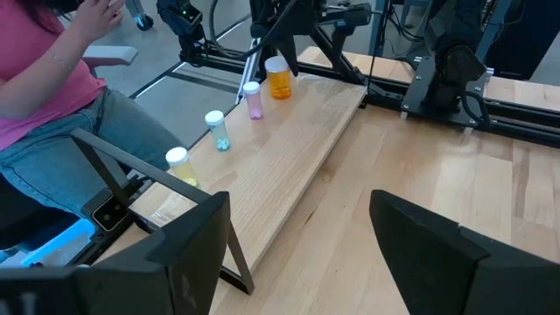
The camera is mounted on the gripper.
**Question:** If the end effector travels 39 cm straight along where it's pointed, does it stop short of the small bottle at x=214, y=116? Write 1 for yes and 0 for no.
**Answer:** 0

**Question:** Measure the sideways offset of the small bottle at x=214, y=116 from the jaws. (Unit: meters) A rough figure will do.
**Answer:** 0.11 m to the left

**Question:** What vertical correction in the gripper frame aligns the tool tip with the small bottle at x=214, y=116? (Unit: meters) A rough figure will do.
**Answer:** 0.03 m down

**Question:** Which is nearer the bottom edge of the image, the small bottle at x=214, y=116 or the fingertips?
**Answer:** the fingertips

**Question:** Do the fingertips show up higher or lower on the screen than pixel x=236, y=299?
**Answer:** higher

